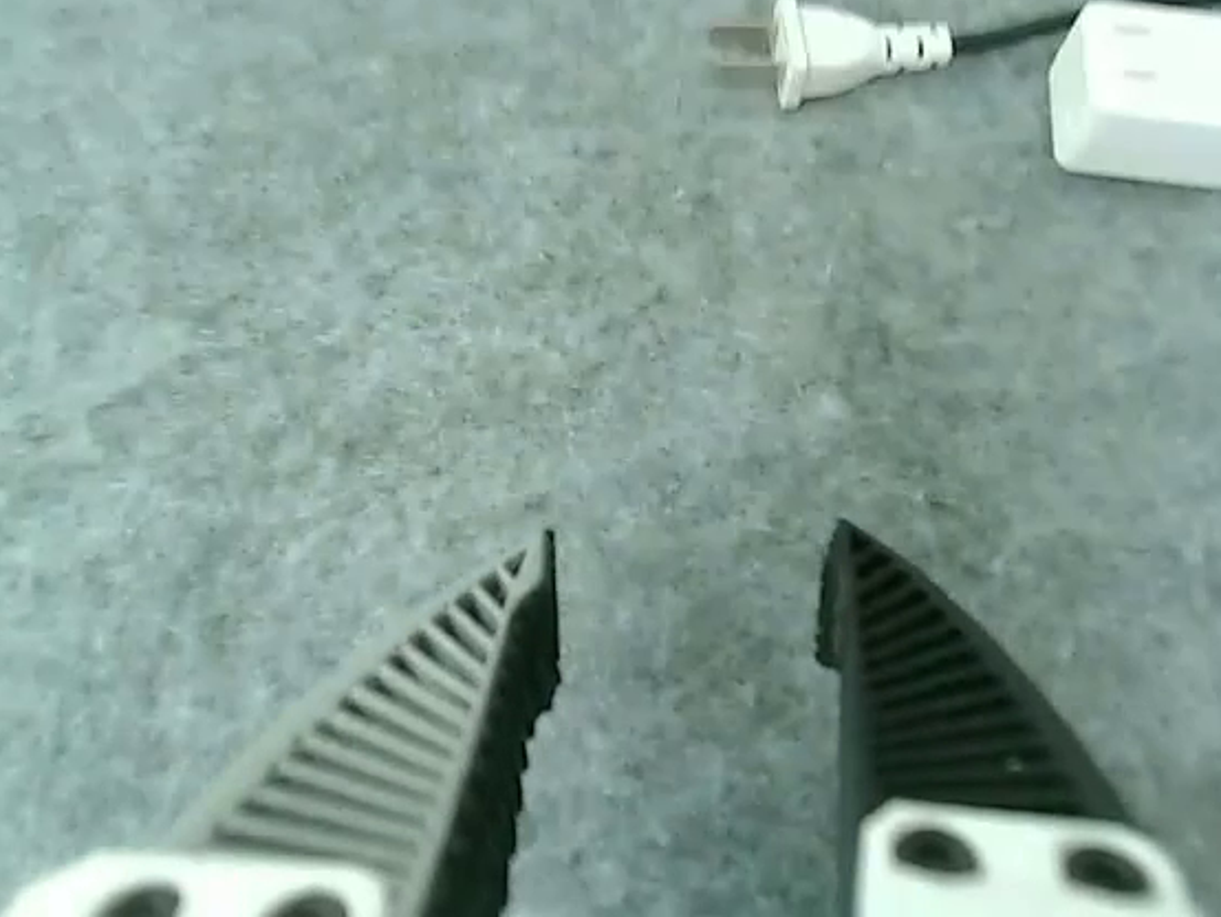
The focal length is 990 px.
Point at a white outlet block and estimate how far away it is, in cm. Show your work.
Pixel: (1206, 100)
Opposite edges: (1193, 186), (1213, 11)
Size in the image = √((1213 - 1193)² + (186 - 11)²) = 176 px
True size ≈ 3.5 cm
Depth = focal length · true size / size in the image = 990 · 3.5 / 176 = 19.7 cm
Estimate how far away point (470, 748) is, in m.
0.088
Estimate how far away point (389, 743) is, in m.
0.088
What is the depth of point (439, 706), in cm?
9.3
